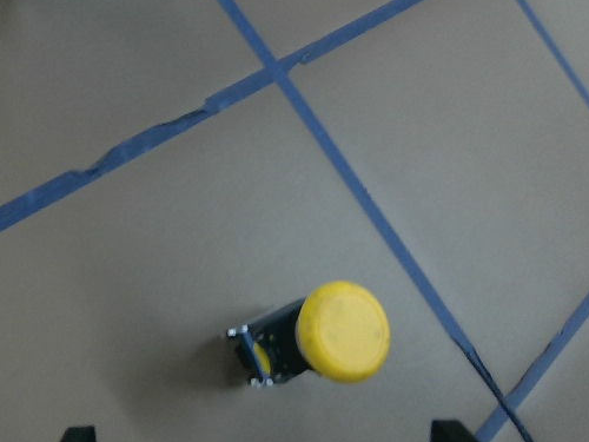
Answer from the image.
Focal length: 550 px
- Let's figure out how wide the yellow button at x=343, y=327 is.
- Around 4 centimeters across.
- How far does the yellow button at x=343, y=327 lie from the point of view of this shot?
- The yellow button at x=343, y=327 sits about 20 centimeters away.
